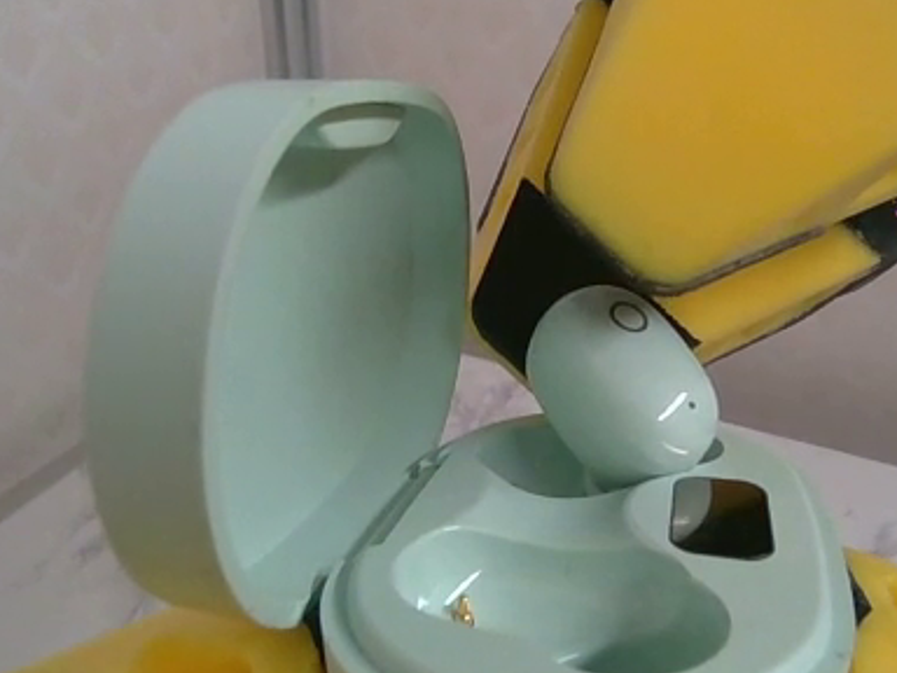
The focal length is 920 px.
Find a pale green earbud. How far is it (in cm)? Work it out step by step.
Location: (624, 393)
Edge pixels: (556, 432), (683, 344)
Size in pixels = √((683 − 556)² + (432 − 344)²) = 155 px
Real size ≈ 1.6 cm
Depth = focal length × real size / size in pixels = 920 × 1.6 / 155 = 9.5 cm
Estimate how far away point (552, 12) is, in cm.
70.7
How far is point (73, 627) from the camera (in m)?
0.502
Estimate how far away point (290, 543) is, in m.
0.073
